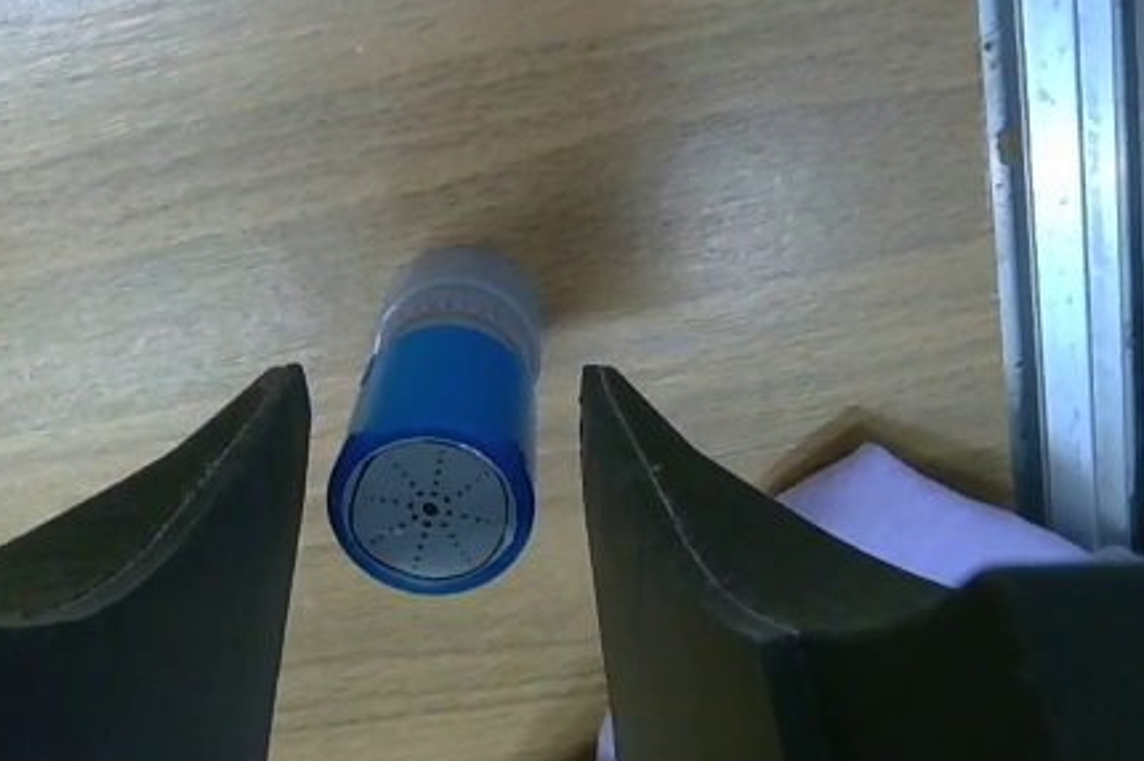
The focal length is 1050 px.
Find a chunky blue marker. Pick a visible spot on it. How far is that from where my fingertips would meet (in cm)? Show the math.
Where the fingertips would meet: at (440, 391), depth ≈ 14.9 cm
Chunky blue marker: at (432, 488), depth ≈ 13.4 cm
Forward = object depth − fingertip depth = 13.4 − 14.9 = -1.5 cm
Right of the fingertips ≈ 0.0 cm
Down from the fingertips ≈ 1.0 cm
Total distance = √(forward² + right² + down²) = √((-1.5)² + 0.0² + 1.0²) = 1.8 cm
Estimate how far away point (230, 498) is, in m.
0.103
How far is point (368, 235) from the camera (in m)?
0.186
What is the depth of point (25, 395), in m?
0.202
